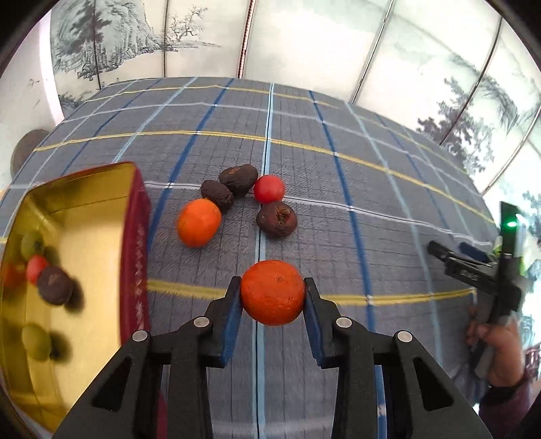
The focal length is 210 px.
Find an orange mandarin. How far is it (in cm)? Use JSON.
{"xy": [272, 292], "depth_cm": 9.9}
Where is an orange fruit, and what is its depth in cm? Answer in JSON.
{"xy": [199, 222], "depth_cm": 14.8}
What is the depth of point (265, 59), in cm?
61.4
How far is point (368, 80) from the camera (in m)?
0.636
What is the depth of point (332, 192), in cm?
24.1
